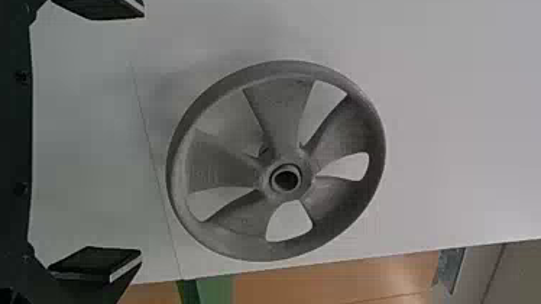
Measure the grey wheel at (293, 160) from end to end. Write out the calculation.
True size: about 27.0 cm
Opposite edges: (168, 160), (384, 160)
Size in the image = 384 - 168 = 216 px
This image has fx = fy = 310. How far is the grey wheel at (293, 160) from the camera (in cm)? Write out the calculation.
Distance = focal length * true size / size in the image = 310 * 27.0 / 216 = 38.8 cm
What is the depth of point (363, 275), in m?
1.39
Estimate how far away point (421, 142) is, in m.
0.53
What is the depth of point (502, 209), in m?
0.62
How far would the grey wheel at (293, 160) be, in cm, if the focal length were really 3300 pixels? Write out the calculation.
Distance = focal length * true size / size in the image = 3300 * 27.0 / 216 = 412.5 cm
